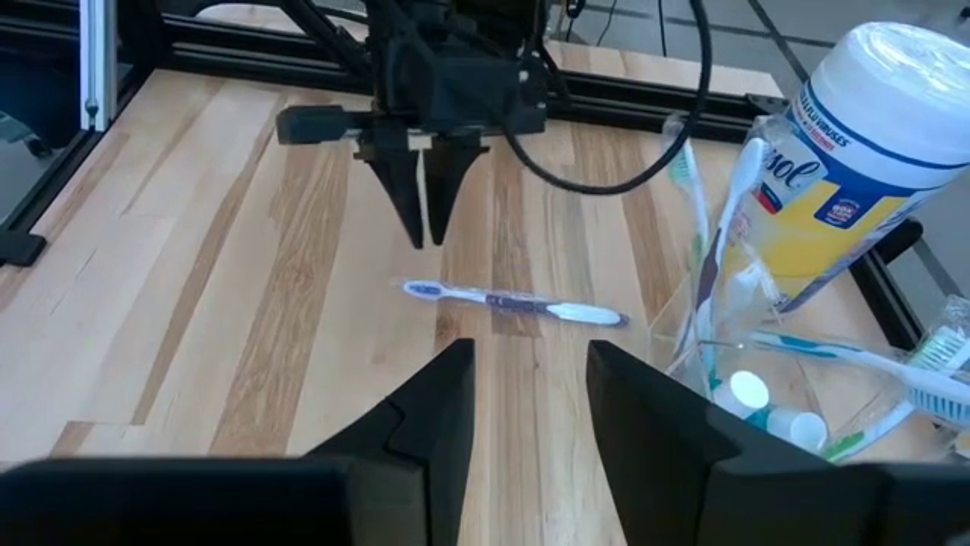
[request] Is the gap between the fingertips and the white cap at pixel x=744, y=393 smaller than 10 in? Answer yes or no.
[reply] yes
